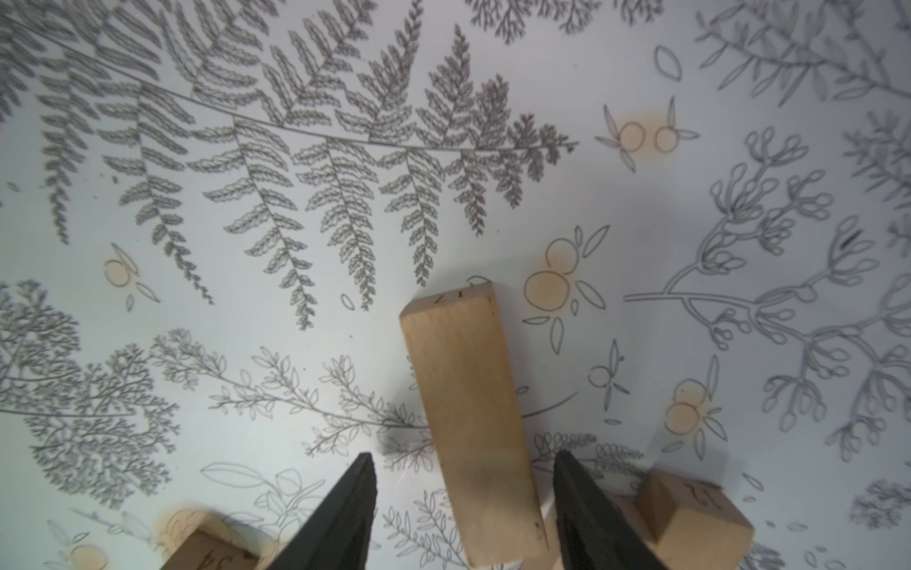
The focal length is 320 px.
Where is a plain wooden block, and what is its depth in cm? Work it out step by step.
Pixel: (450, 323)
Opposite edges: (432, 438), (520, 417)
Apparent span = √((520 - 432)² + (438 - 417)²) = 90 px
Actual span ≈ 2.5 cm
Distance from the camera = focal length × actual span / apparent span = 320 × 2.5 / 90 = 8.9 cm
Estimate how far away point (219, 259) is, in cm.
9.5
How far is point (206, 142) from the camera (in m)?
0.089
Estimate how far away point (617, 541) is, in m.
0.064
